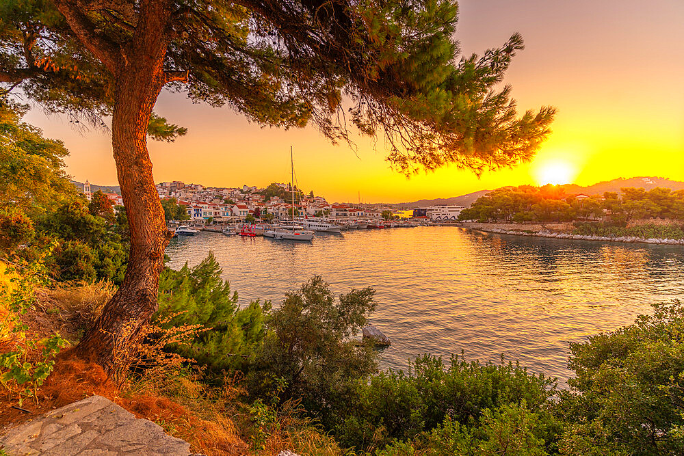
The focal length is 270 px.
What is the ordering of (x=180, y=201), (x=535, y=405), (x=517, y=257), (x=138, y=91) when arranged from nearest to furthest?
(x=138, y=91) < (x=535, y=405) < (x=517, y=257) < (x=180, y=201)

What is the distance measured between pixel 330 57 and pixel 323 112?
0.80 meters

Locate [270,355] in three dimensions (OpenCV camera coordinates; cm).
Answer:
(-129, 230, 487)

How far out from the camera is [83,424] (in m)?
1.81

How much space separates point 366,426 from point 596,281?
23070 mm

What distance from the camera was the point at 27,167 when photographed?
16.8 ft

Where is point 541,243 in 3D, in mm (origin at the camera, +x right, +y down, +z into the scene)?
(28346, 2237, 38438)

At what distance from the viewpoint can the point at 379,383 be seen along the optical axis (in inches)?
170

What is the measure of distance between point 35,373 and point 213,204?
77.8 metres

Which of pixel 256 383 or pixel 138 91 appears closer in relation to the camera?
pixel 138 91

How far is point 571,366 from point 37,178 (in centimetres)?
1078

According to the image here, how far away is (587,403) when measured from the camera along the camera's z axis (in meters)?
3.13

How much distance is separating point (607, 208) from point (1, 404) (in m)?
67.3

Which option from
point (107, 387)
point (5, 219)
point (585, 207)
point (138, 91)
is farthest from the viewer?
point (585, 207)

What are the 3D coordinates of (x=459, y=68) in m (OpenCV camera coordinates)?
(1.31, -1.78, 3.02)

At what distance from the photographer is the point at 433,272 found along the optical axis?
22422 millimetres

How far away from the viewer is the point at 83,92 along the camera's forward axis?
14.6 feet

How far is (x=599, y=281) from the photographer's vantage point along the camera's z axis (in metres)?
18.9

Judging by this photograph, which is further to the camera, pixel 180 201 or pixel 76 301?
pixel 180 201

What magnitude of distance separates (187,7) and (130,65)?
3.74 ft

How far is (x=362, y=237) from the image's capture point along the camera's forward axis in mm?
48812

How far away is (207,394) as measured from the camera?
365 cm

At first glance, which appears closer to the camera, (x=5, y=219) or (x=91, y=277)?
(x=5, y=219)
